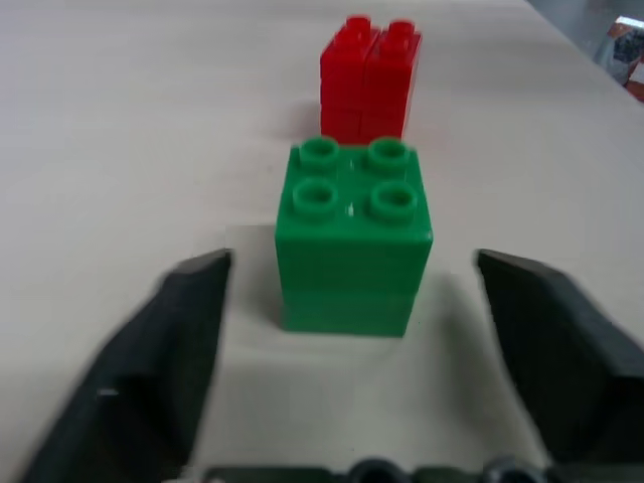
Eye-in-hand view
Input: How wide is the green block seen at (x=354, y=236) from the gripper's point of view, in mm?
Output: It measures about 31 millimetres.
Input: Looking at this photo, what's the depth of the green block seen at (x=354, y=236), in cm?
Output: I'd say 7.8 centimetres.
